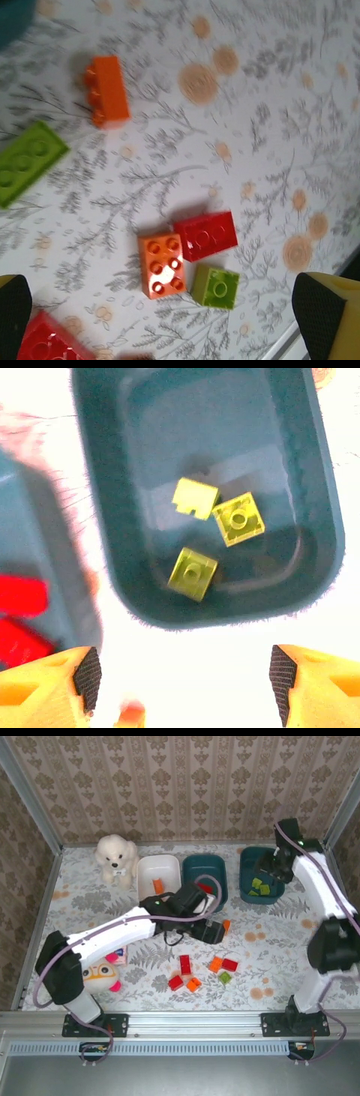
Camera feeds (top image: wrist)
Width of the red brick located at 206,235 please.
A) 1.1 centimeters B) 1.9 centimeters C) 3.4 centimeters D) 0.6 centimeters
C)
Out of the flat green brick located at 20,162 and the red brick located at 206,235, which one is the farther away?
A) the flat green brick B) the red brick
B)
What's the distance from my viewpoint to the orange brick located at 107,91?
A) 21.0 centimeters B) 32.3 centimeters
A)
